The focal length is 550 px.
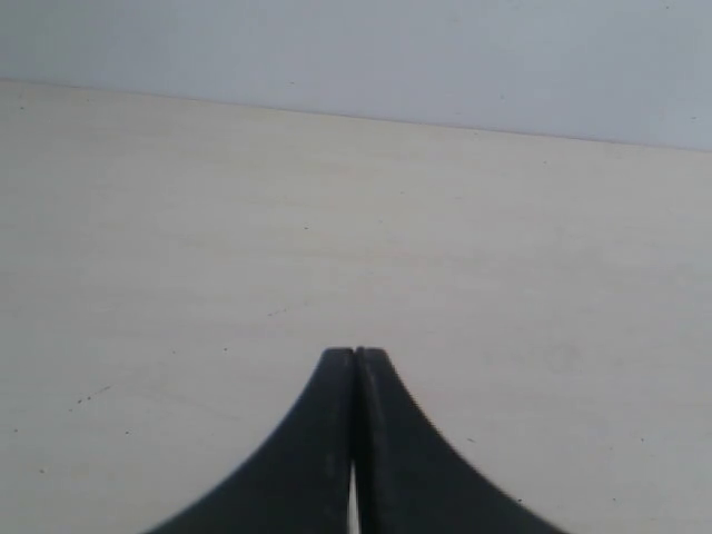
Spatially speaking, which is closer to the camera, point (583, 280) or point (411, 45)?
point (583, 280)

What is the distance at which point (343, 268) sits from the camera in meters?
0.427

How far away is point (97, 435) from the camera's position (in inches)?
11.36

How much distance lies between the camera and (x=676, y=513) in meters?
0.292

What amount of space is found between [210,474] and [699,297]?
1.314ft

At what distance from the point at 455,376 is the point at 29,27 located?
1.901ft

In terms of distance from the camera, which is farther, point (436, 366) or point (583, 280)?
point (583, 280)

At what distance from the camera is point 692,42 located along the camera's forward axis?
2.095 feet

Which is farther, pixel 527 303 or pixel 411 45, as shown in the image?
pixel 411 45

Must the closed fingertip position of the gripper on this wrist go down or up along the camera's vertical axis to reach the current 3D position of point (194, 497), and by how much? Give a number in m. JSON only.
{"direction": "down", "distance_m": 0.092}

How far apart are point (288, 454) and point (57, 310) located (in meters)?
0.334

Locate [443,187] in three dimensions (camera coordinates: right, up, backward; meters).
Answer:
(0.090, 0.055, -0.553)

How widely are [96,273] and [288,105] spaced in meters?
0.348

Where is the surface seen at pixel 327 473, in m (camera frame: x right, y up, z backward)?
(-0.003, -0.030, -0.071)

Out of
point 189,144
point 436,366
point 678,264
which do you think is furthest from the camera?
point 189,144

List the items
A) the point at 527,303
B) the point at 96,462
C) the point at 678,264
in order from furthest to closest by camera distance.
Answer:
the point at 678,264 > the point at 527,303 > the point at 96,462

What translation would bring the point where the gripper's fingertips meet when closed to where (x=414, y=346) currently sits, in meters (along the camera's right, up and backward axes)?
(0.039, -0.038, -0.248)

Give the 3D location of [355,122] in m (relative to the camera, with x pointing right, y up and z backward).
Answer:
(0.002, 0.144, -0.659)

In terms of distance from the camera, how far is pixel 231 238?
0.440m

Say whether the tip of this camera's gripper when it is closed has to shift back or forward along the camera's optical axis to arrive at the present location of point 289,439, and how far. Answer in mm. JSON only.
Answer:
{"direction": "back", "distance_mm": 40}

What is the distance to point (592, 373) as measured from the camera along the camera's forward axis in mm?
368

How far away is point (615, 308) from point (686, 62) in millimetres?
396

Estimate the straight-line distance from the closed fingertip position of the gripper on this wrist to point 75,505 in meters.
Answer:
0.212

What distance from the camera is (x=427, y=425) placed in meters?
0.086

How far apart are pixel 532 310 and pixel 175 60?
1.558ft

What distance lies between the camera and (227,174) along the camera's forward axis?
0.522 m

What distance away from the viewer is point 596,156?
0.663 meters
